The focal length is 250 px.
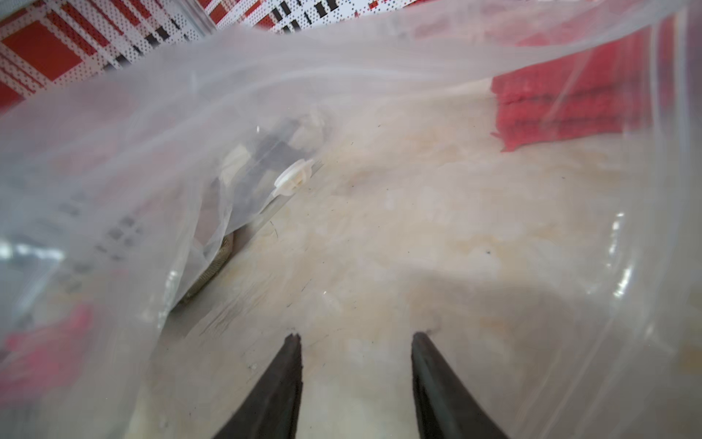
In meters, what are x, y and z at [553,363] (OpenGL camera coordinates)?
(0.115, -0.079, -0.140)

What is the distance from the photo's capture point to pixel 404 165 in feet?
0.974

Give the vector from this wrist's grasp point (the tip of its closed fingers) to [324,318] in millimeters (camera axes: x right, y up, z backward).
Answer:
(-26, -37, -132)

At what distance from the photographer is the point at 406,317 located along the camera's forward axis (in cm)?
19.1

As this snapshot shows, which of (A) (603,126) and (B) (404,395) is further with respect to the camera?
(A) (603,126)

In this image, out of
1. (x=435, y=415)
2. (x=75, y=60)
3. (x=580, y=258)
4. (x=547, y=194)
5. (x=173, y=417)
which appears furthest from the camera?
(x=75, y=60)

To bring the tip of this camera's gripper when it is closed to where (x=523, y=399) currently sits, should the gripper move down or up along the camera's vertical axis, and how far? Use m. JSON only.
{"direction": "down", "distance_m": 0.045}

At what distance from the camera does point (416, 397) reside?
0.090 m

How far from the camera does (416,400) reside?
91 mm

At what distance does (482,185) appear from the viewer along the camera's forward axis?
0.742ft

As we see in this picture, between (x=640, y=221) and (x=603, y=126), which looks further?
(x=603, y=126)

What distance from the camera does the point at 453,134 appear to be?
0.288 meters

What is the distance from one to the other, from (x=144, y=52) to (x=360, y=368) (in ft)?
2.559

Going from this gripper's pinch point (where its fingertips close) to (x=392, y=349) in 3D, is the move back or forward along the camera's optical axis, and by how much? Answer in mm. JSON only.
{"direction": "forward", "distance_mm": 89}

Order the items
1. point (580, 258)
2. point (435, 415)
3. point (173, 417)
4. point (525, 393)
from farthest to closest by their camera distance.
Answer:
point (173, 417)
point (580, 258)
point (525, 393)
point (435, 415)

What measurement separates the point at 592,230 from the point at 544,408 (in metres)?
0.112

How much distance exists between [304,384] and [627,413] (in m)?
0.194

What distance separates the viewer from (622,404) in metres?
0.120

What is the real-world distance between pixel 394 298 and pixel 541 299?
10.0 centimetres

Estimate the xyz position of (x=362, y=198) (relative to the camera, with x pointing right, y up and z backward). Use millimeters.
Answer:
(12, 20, -300)

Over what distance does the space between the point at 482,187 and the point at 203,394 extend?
33.2cm

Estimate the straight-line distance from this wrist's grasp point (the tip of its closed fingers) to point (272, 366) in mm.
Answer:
32

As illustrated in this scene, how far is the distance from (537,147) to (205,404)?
1.260 feet

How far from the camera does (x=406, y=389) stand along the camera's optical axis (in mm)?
166

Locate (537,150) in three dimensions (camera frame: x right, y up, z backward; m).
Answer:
(0.164, 0.054, -0.218)

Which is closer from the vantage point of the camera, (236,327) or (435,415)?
(435,415)

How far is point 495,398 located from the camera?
0.143 m
